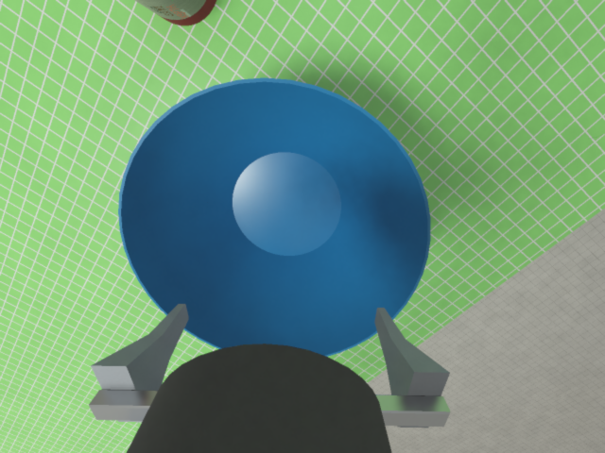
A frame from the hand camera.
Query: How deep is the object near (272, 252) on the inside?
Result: Approx. 9.4 cm.
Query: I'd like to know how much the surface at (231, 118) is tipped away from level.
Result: Approx. 64 deg.
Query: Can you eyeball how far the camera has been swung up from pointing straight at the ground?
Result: Approx. 23 deg.
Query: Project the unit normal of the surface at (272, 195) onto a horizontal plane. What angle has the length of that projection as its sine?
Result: Approx. 0 deg.
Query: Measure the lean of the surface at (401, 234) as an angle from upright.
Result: Approx. 23 deg.
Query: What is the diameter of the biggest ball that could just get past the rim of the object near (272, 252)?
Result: Approx. 20.7 cm.
